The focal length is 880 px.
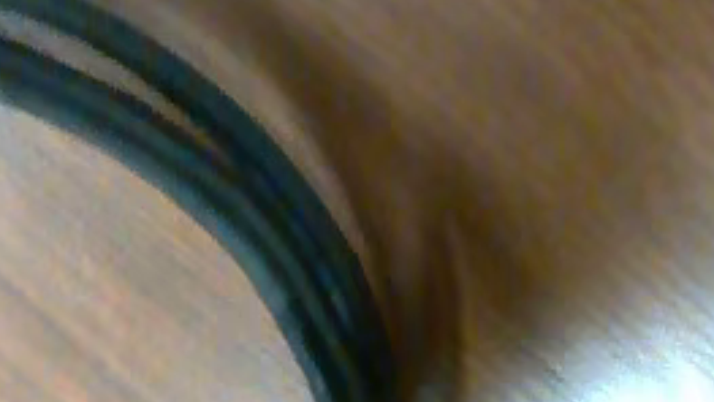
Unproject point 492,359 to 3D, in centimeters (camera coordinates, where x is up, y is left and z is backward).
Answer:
(-1.7, -1.4, -9.3)

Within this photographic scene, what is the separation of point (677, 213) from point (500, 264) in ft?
0.058

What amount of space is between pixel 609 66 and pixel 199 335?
56 mm

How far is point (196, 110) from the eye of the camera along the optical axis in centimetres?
8.7

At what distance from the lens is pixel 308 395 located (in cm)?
10.3

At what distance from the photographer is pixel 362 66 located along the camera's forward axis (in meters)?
0.084

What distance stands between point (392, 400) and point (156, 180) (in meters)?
0.035

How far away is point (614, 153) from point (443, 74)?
0.017 meters

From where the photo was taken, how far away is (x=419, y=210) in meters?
0.089

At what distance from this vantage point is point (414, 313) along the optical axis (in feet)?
0.308

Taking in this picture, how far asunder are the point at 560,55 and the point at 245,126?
0.031 m

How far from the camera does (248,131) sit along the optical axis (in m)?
0.087

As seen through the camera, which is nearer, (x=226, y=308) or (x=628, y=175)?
(x=628, y=175)

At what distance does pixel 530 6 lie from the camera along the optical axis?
7.7 centimetres

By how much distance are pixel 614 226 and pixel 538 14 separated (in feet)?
0.071

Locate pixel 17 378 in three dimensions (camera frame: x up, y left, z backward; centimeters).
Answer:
(-2.3, 4.4, -11.6)

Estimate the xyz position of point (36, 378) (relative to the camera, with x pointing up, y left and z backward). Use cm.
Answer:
(-2.3, 4.1, -11.5)

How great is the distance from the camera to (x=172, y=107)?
8.8cm

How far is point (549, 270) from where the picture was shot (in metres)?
0.087
